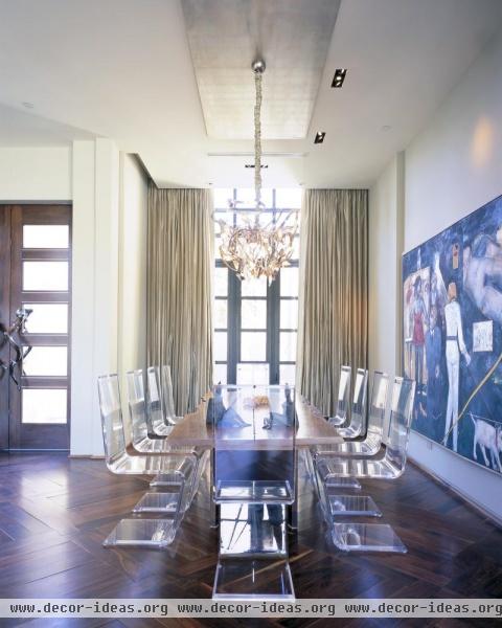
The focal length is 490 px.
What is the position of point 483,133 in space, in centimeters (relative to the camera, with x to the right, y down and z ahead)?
(177, -137, 368)

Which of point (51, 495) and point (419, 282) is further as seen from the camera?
point (419, 282)

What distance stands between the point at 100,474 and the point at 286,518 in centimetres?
219

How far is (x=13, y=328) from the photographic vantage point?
5.59m

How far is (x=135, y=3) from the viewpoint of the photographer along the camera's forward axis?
320cm

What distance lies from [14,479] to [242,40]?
4.22 metres

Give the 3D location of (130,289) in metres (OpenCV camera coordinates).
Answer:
(-1.54, -0.31, 6.20)

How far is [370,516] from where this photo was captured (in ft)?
11.6

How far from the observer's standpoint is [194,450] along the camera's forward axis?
12.0 ft

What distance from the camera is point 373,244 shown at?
680 centimetres

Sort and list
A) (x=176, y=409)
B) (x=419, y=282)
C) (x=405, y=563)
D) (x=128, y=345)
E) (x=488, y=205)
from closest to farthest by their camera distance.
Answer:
(x=405, y=563) < (x=488, y=205) < (x=419, y=282) < (x=128, y=345) < (x=176, y=409)

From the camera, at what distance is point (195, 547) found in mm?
2963

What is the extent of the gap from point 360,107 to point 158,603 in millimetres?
4254

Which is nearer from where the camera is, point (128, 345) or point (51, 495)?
point (51, 495)

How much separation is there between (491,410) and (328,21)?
2908 mm

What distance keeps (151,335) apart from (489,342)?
4810 millimetres

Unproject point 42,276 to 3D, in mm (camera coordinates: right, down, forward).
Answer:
(-2448, -436, 5691)

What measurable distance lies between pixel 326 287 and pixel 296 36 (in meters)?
4.07

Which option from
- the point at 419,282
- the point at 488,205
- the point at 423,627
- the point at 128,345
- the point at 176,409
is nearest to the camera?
the point at 423,627

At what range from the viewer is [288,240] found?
4.55 meters

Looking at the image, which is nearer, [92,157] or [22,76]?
[22,76]

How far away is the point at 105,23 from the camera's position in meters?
3.39

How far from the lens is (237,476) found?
9.20 ft
